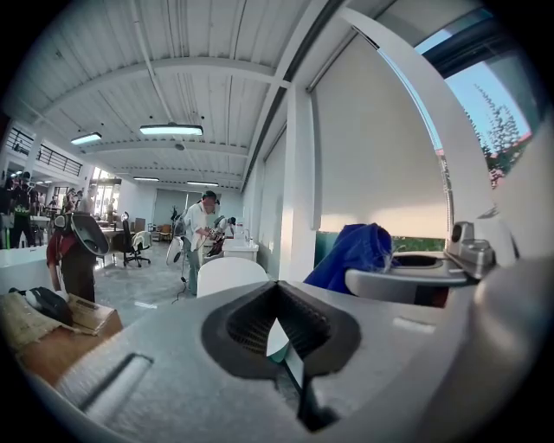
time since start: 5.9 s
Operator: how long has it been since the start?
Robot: 5.9 s
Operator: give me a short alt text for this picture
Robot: a fisheye view past a black-tipped gripper into a bright, open room with people in the background.
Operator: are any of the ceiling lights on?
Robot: yes, they're lit
Operator: what depth is the point at <265, 265> at
Robot: Approximately 6.5 ft
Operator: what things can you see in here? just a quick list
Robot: gripper, blue cloth, people, chairs, ceiling lights, windows
